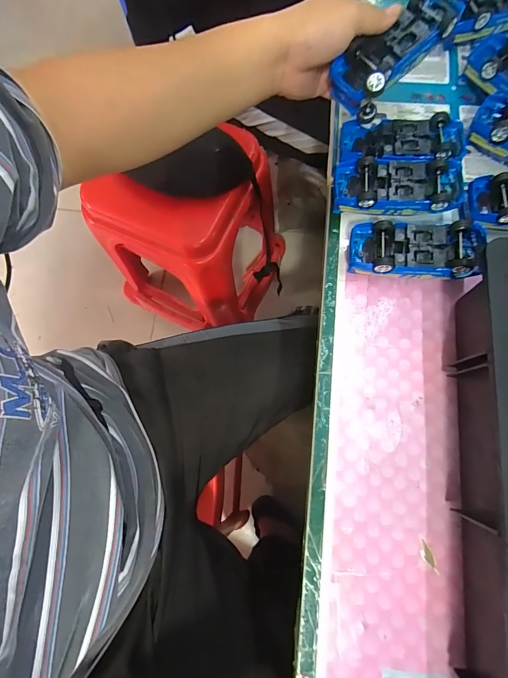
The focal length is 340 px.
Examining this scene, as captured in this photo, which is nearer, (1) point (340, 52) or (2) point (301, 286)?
(1) point (340, 52)

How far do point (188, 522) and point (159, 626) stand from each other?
0.107m

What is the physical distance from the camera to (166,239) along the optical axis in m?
0.639

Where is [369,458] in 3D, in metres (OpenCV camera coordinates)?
(0.113, 0.117, 0.331)

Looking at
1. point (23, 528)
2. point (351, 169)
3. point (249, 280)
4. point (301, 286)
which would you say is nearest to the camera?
point (23, 528)

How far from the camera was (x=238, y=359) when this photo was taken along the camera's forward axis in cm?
47.9

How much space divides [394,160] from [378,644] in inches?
18.49

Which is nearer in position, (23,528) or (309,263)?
(23,528)

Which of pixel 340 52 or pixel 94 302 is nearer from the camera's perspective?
pixel 340 52

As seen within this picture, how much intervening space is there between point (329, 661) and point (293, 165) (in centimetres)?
120.8

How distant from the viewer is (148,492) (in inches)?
14.61

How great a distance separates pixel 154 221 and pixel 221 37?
14.33 inches

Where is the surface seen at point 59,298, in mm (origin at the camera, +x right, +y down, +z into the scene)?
(-634, -131, 1103)

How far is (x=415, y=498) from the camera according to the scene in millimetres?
322

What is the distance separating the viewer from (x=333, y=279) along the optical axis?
1.243 ft

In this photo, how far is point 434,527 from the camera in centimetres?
31.9

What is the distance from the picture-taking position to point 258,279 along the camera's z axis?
3.212 ft

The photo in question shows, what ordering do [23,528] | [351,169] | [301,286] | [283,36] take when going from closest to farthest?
[23,528] < [283,36] < [351,169] < [301,286]

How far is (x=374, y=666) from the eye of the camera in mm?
291

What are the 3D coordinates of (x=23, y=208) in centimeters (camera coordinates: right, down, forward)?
(-19.4, -11.0, 28.6)

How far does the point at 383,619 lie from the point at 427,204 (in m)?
0.401

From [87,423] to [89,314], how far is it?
95.1 centimetres

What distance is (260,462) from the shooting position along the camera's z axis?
101.9 cm
